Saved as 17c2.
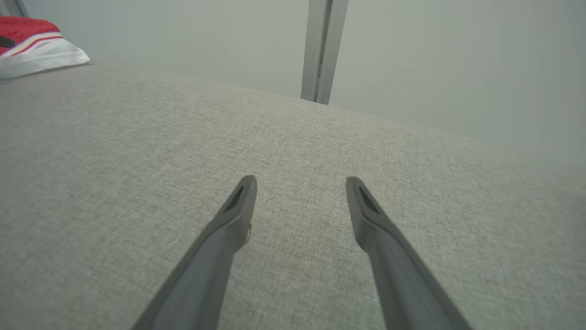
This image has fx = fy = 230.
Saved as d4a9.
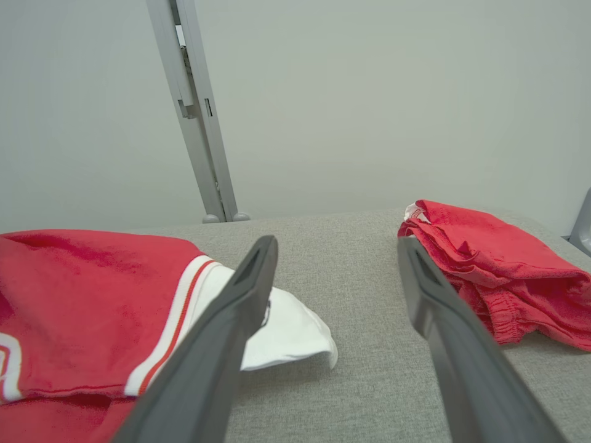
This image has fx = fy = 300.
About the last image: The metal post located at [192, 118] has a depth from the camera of 0.655 m.
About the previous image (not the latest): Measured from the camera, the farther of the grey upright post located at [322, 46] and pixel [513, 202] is the grey upright post located at [322, 46].
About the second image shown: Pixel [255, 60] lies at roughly 0.596 m from the camera.
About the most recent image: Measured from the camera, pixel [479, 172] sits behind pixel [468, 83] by 0.096 m.
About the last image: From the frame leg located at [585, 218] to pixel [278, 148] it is 0.859 m.
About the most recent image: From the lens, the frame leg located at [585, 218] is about 0.756 m away.
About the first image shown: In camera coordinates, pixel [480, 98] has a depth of 0.463 m.
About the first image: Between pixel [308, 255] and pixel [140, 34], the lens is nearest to pixel [308, 255].
